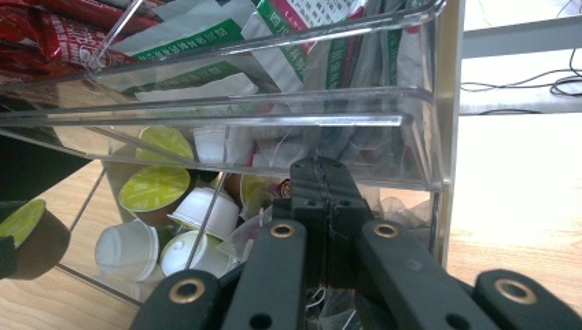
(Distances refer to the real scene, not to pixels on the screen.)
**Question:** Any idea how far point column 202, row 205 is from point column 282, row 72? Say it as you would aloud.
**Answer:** Thirteen centimetres.

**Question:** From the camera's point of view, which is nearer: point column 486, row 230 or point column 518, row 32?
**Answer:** Point column 486, row 230.

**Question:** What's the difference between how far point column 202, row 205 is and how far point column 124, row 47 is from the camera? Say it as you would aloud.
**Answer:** Eight centimetres.

